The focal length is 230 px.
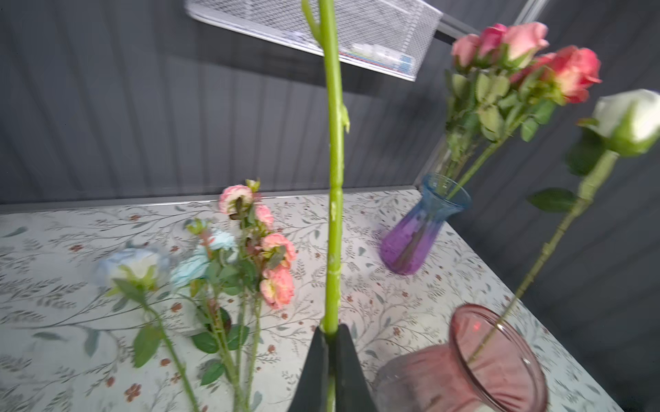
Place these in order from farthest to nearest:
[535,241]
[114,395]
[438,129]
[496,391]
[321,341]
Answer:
[438,129]
[535,241]
[114,395]
[496,391]
[321,341]

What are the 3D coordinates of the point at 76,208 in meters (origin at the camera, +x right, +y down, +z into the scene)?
(-0.488, 0.003, 0.444)

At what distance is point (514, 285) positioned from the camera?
2.252ft

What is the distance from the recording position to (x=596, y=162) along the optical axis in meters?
0.246

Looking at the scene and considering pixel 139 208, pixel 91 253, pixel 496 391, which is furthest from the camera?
pixel 139 208

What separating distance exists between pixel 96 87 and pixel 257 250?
14.31 inches

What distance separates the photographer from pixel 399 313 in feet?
1.593

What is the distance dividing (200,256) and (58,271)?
8.42 inches

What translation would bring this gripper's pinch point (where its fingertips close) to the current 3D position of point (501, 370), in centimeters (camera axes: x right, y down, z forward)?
(18.9, 11.9, 16.1)

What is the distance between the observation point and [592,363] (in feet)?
1.825

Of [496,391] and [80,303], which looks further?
[80,303]

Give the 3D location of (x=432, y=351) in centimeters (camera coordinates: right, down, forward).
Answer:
(12.5, 16.6, 28.2)

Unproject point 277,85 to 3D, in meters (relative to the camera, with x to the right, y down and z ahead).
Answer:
(-0.111, -0.240, 0.489)

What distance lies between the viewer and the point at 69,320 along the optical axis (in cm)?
32.3

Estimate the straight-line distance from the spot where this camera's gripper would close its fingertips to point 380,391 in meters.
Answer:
0.329

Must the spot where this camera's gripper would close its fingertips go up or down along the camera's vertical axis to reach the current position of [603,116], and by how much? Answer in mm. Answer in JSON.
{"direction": "up", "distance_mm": 142}

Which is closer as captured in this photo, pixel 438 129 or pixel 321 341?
pixel 321 341

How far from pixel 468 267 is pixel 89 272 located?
2.733 feet

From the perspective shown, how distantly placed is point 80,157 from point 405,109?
74.7 cm

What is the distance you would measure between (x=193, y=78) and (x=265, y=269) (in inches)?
13.87

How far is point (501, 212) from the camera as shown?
70.2 cm

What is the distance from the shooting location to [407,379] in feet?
0.975

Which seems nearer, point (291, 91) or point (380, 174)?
point (291, 91)

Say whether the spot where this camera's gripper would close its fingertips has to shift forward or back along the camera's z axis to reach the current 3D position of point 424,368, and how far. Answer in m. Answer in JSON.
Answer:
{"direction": "forward", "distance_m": 0.185}

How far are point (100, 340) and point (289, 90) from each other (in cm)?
50.6

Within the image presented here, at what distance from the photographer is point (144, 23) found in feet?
1.165

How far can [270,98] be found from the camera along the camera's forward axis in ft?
1.644
